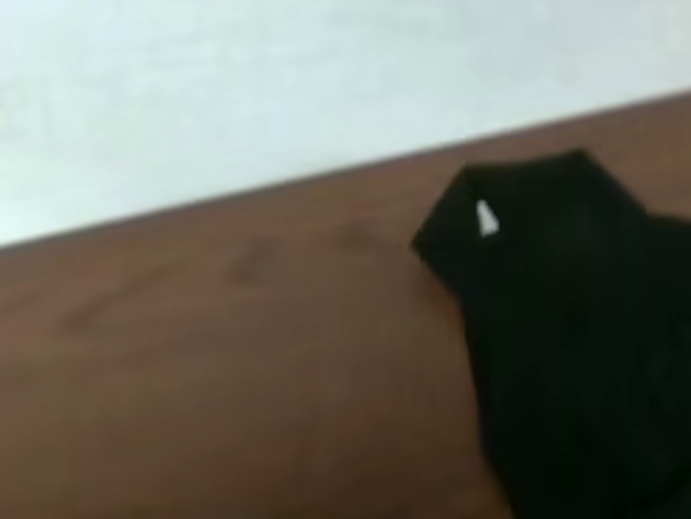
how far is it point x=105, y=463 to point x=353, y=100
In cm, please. 33.6 centimetres
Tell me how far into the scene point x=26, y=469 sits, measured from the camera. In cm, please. 61.3 centimetres
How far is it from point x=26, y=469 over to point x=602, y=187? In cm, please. 46.8 centimetres
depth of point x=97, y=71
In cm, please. 66.3 centimetres
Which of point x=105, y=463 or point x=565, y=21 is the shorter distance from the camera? point x=105, y=463
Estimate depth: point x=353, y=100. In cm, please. 73.0 centimetres
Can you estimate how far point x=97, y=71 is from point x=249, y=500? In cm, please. 32.7 centimetres
